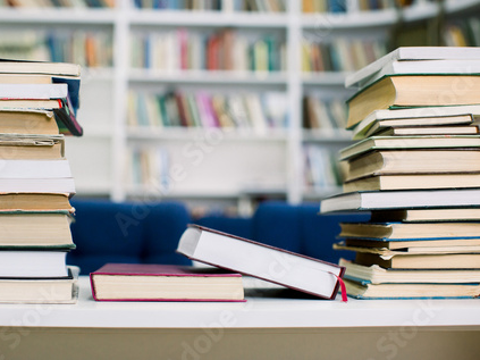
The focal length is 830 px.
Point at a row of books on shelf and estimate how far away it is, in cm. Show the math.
Location: (208, 110)
Endpoints: (127, 109), (286, 111)
Apparent span = sqrt((286 - 127)**2 + (111 - 109)**2) = 159 px
True span ~ 68.2 cm
Depth = focal length * true span / apparent span = 830 * 68.2 / 159 = 356.0 cm
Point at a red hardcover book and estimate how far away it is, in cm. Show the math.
Location: (262, 261)
Endpoints: (180, 237), (343, 285)
Apparent span = sqrt((343 - 180)**2 + (285 - 237)**2) = 170 px
True span ~ 25.3 cm
Depth = focal length * true span / apparent span = 830 * 25.3 / 170 = 123.5 cm
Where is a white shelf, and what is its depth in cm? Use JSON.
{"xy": [36, 15], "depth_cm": 355.6}
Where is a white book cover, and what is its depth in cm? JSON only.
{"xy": [8, 185], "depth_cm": 121.1}
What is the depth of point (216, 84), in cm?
371.4
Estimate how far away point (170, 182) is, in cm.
354.7
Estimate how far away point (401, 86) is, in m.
1.280
